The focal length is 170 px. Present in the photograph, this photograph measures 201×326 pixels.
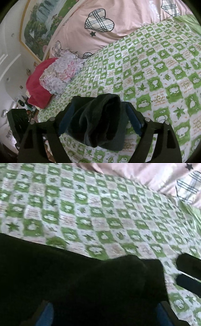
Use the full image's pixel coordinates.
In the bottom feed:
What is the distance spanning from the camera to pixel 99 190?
0.488 metres

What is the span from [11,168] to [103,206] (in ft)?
0.913

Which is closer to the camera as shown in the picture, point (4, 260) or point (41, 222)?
point (4, 260)

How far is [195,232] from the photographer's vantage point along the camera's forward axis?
1.829 ft

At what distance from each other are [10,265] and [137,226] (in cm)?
32.4

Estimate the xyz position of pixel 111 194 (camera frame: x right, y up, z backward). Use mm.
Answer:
(33, 150, -502)

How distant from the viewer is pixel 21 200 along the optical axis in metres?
0.334

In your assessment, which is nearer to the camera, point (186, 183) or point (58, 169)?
point (58, 169)

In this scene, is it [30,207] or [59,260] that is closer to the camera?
[59,260]

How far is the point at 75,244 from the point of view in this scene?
304mm

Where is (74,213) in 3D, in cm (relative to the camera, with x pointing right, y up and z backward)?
(-5.9, 6.9, -37.7)

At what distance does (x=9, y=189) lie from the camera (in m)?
0.339

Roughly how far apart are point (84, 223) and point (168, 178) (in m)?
0.494

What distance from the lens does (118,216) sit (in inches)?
17.27

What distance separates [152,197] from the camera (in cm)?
59.9

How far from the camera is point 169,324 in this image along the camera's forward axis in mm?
85

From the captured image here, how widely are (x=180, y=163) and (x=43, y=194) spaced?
23.31 inches

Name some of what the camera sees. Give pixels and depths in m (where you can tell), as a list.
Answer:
- black pants (66, 299)
- green-and-white checked bedsheet (80, 204): 0.408 m
